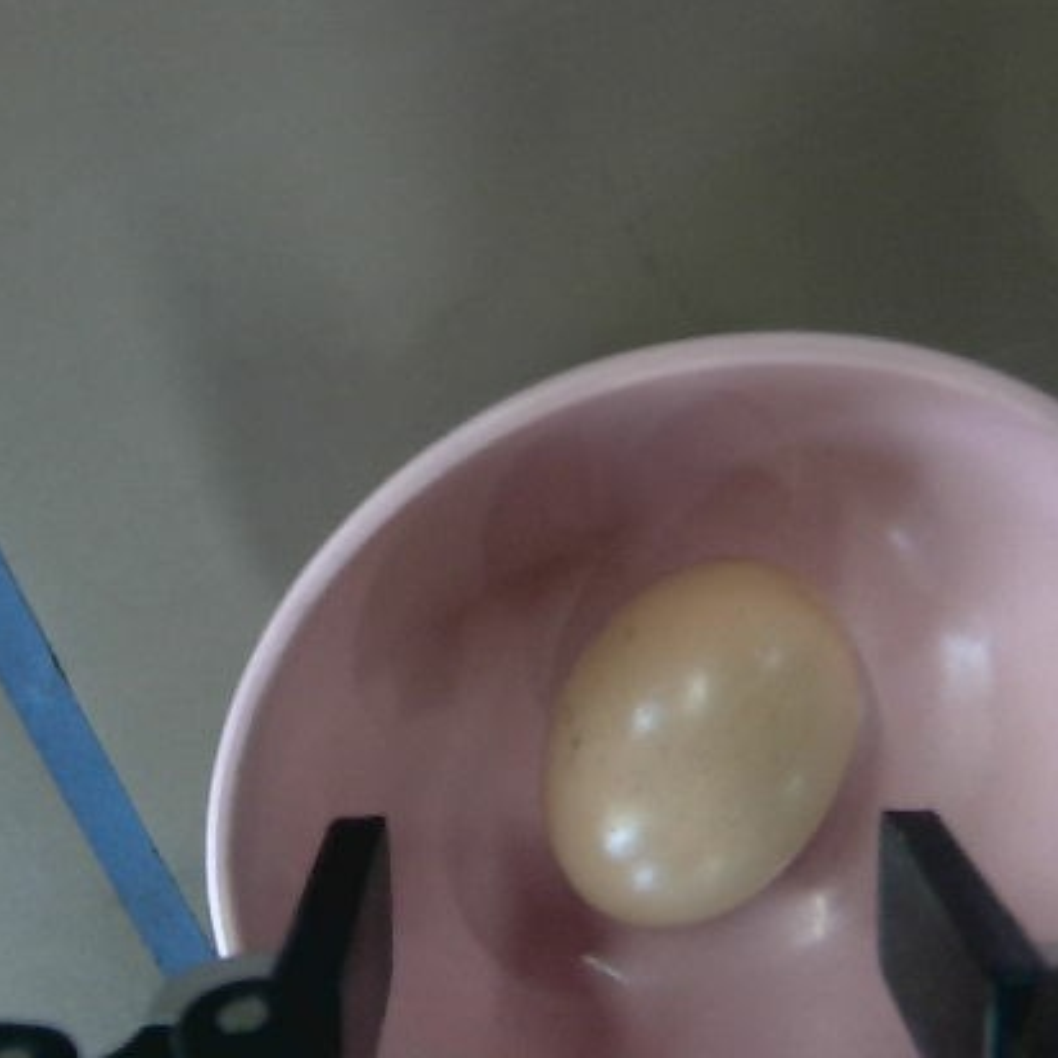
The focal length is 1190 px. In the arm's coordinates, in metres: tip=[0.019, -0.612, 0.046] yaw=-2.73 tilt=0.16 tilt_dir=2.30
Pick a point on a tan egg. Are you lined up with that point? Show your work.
Tan egg: at (710, 712)
Spot straight below the gripper: (614, 806)
Offset right in the picture ≈ 0.014 m
Offset up in the picture ≈ 0.015 m
Picture right, in the arm's axes = (cos(yaw), sin(yaw)) = (cos(-2.73), sin(-2.73)) = (-0.916, -0.400)
Picture up, in the arm's axes = (-sin(yaw), cos(yaw)) = (0.400, -0.916)
Move = offset right · picture right + offset up · picture up = 0.014 · (-0.916, -0.400) + 0.015 · (0.400, -0.916) = (-0.007, -0.019) m
Target = tip + move = (0.019, -0.612) + (-0.007, -0.019) = (0.012, -0.631) m
Distance to move = √((-0.007)² + (-0.019)²) = 0.02025 m
Lined up (within 0.02 m)? 0.02025 ≥ 0.02, so no
